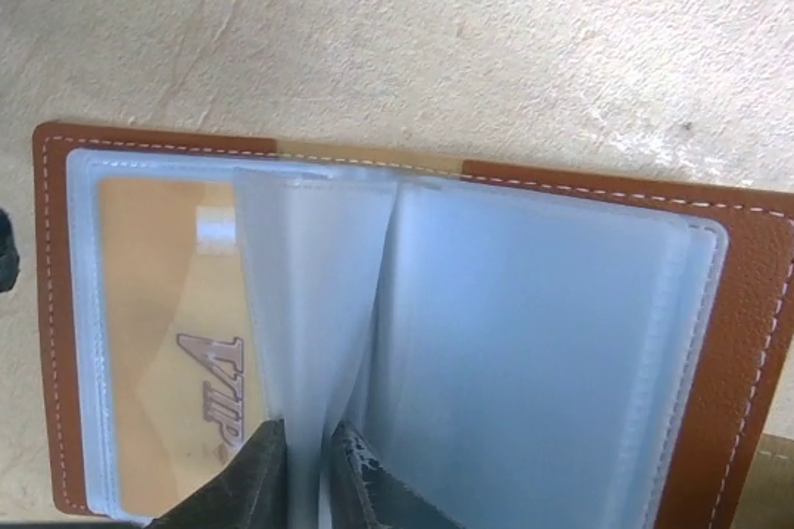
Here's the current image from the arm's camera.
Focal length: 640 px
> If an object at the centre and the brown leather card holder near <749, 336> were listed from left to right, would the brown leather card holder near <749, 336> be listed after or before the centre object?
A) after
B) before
A
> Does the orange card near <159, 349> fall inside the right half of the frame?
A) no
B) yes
A
